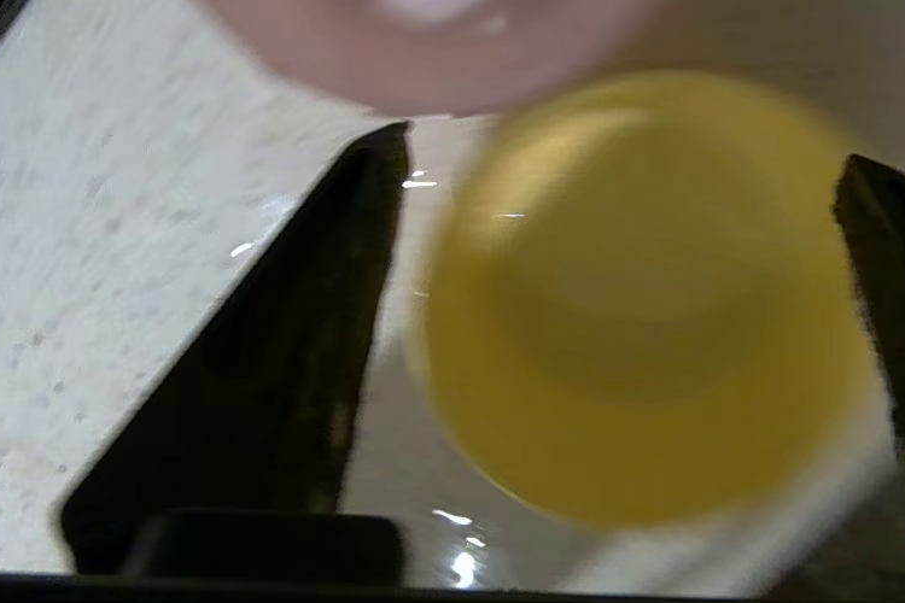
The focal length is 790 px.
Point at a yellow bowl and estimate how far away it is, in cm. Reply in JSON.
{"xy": [647, 347], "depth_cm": 24.1}
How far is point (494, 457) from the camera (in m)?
0.20
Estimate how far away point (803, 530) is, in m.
0.27
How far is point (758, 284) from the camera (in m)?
0.23
